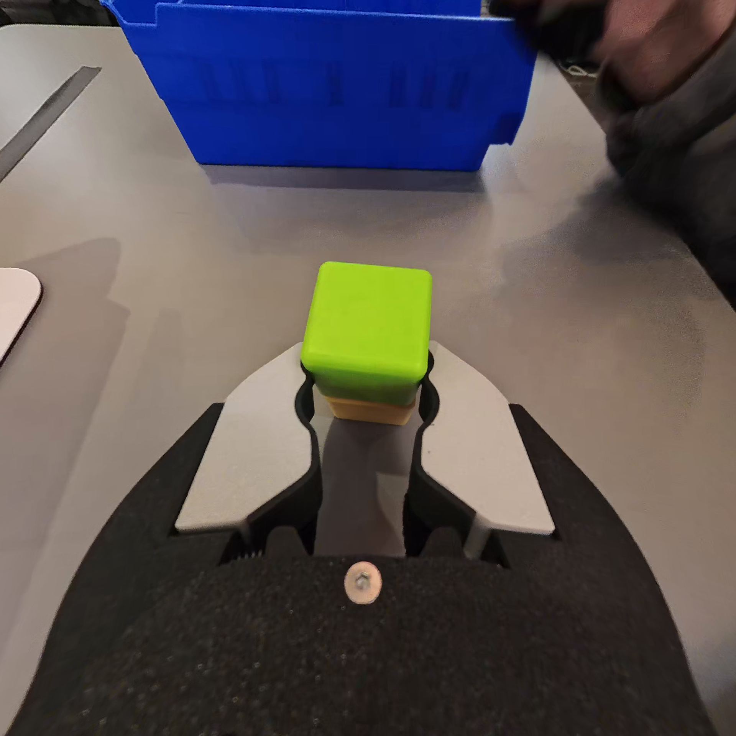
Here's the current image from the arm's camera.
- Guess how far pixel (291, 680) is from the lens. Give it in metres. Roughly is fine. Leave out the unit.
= 0.04
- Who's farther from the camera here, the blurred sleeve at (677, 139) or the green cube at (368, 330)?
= blurred sleeve
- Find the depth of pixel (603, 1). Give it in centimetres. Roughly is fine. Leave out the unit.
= 17
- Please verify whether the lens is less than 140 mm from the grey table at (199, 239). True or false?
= false
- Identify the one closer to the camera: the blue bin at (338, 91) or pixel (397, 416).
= pixel (397, 416)
